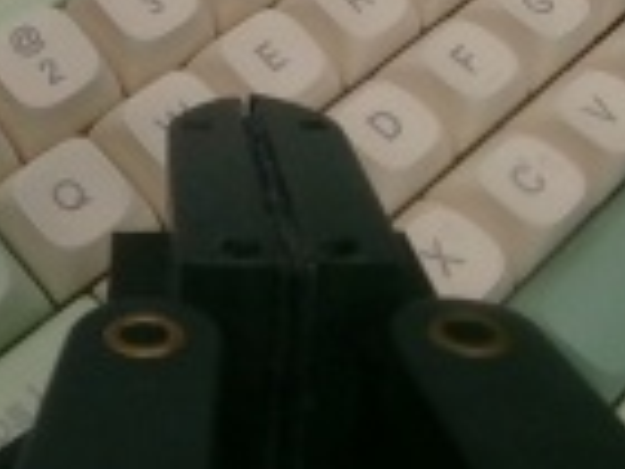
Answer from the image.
From this vantage point, how far off is the point at (149, 212), in inches?
=> around 5.1 inches
Farther one, the point at (33, 355) or the point at (533, 180)?
=> the point at (533, 180)
At what distance from the camera does the point at (189, 247) appear, in inches?
=> around 3.0 inches
distance from the point at (350, 33) to the point at (33, 355), in inches?
=> around 2.7 inches
In this photo, does the point at (314, 439) lie less than 1.4 inches from the point the shot was taken from? Return a boolean.
=> false
